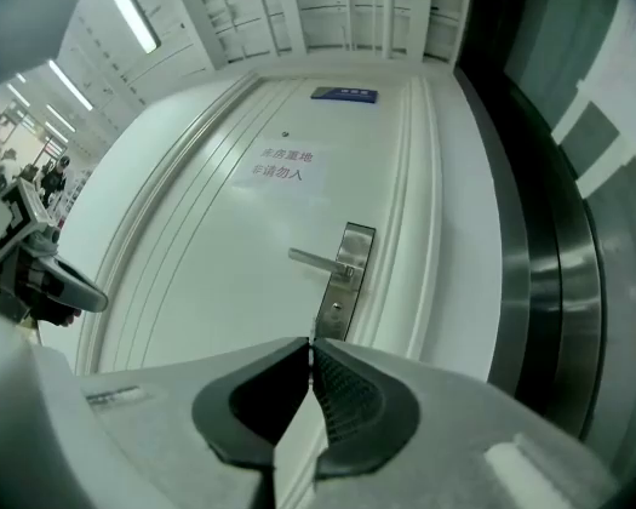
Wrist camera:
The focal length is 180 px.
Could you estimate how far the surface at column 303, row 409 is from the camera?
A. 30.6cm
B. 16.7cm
A

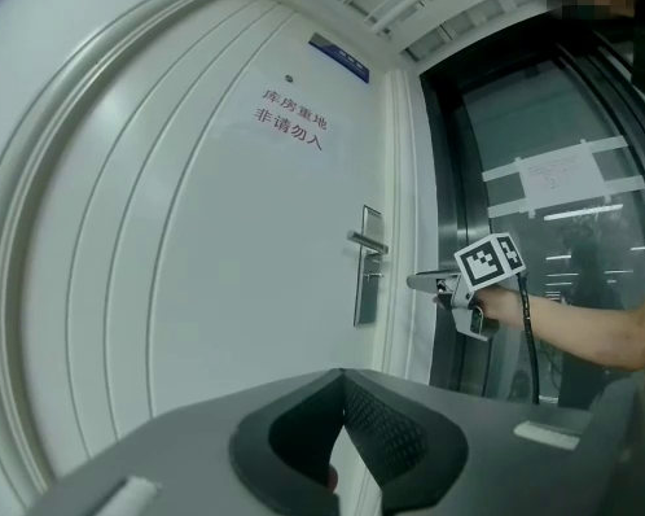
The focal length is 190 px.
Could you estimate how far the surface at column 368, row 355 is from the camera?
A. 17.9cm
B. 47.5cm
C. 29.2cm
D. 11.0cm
B

